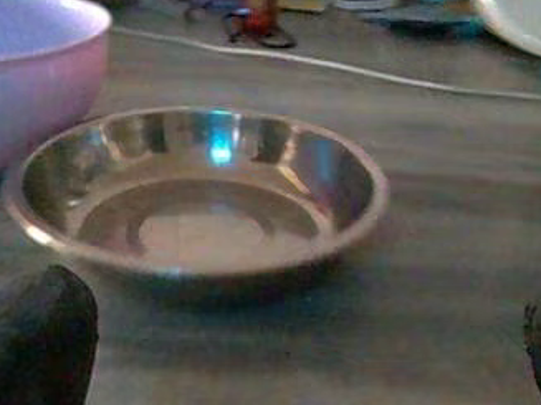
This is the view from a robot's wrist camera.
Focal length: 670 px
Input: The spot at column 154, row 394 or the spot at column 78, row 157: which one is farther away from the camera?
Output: the spot at column 78, row 157
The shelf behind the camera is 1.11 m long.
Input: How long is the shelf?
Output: 1.11 m
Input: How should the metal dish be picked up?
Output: Grip it by the rim and keep it level.
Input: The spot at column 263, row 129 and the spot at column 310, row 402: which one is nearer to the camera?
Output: the spot at column 310, row 402
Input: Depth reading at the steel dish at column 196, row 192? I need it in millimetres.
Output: 274 millimeters
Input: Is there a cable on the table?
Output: Yes, a white one.
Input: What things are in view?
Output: Shiny metal dish, pinkish-purple bowl, pale cable, part of a white rounded object, blurry background items.
